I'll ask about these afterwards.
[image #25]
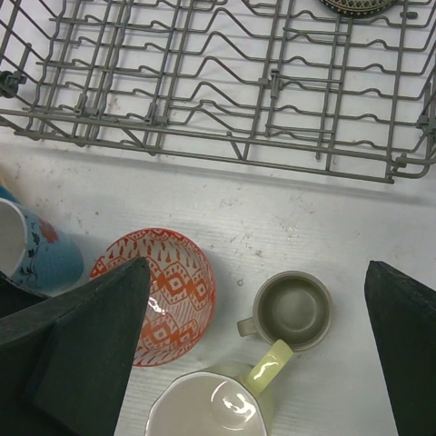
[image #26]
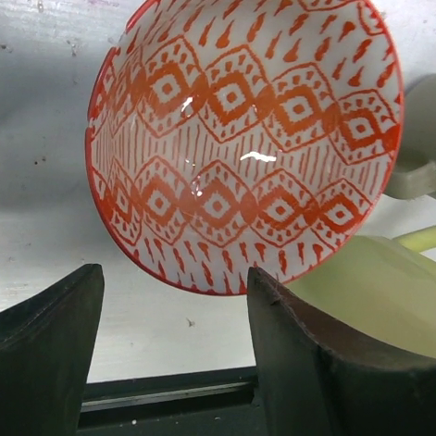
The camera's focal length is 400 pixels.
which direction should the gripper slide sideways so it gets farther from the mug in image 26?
Left
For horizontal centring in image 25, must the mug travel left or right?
Right
